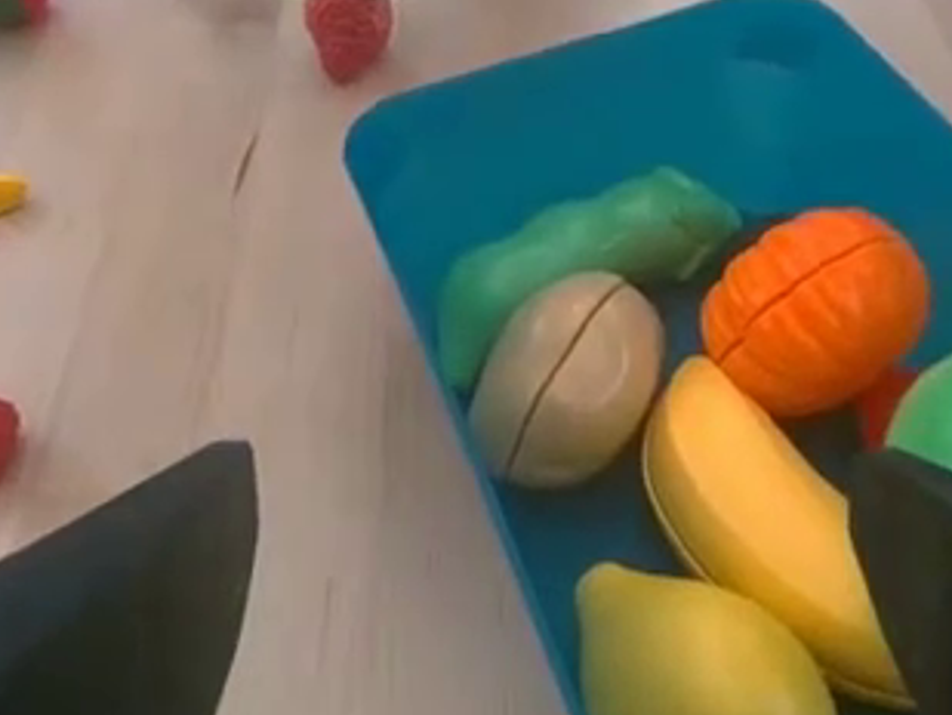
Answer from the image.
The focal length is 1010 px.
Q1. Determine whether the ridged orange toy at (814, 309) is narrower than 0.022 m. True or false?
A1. False.

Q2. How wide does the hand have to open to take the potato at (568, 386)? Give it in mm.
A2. Around 36 mm across.

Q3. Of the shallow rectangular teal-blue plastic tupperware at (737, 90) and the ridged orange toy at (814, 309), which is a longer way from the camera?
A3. The shallow rectangular teal-blue plastic tupperware is more distant.

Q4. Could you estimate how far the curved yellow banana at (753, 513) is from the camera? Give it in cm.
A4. Maybe 20.9 cm.

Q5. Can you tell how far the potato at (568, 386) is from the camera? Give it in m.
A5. About 0.224 m from the camera.

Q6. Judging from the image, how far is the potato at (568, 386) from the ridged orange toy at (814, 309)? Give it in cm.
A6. ~5.7 cm

